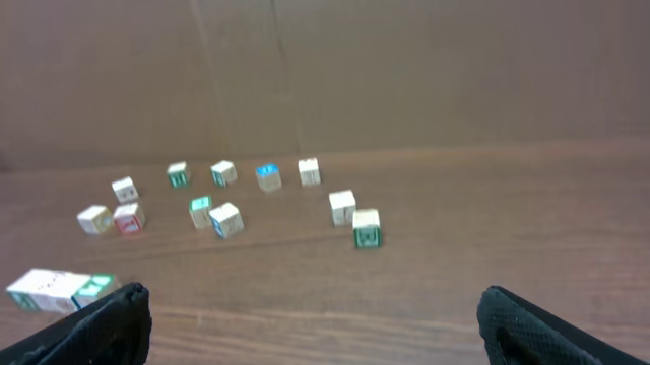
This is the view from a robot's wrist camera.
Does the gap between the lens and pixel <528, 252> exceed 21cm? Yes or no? yes
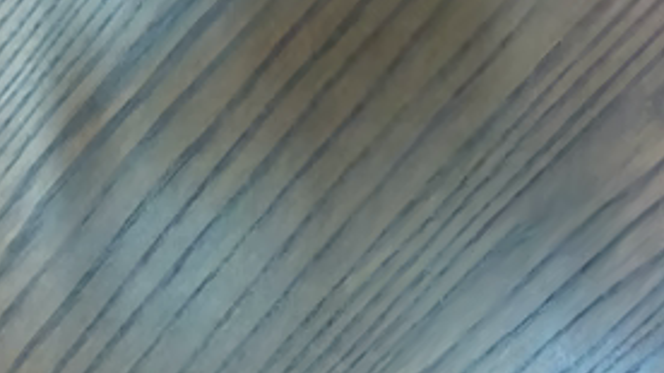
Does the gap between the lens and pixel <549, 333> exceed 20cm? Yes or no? yes
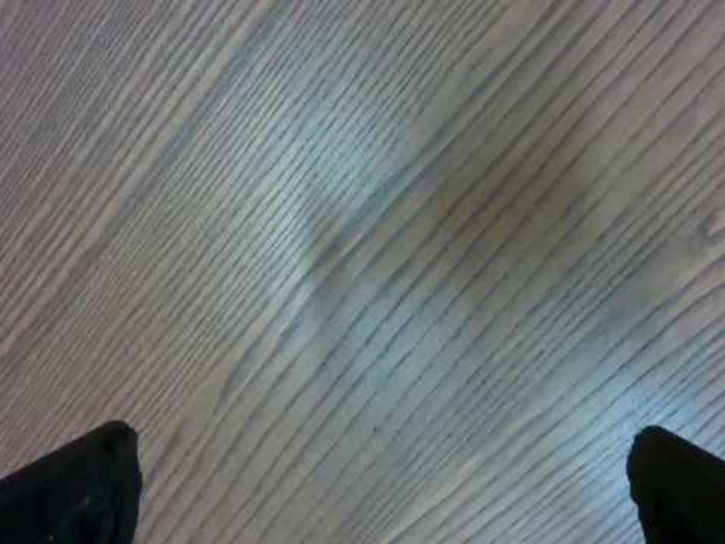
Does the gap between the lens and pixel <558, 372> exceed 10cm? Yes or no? yes
